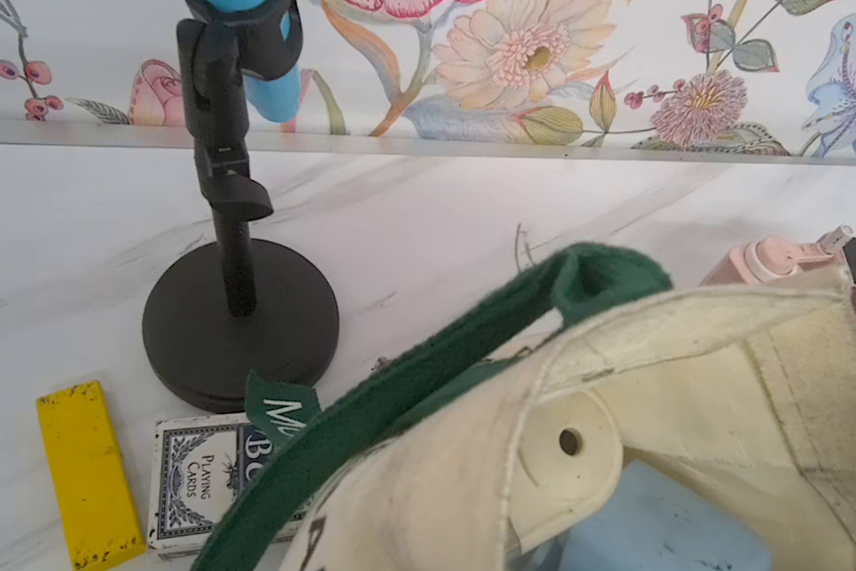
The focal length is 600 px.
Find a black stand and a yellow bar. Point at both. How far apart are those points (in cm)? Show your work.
Black stand: pixel (239, 312), depth ≈ 34.7 cm
Yellow bar: pixel (97, 512), depth ≈ 29.2 cm
Offset across the image ≈ 10.4 cm
Depth offset = 34.7 - 29.2 = 5.5 cm
Straight-line distance = √(offset across the image² + depth offset²) = √(10.4² + 5.5²) = 11.8 cm
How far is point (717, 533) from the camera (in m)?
0.207
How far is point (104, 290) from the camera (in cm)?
35.9
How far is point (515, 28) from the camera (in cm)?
43.4
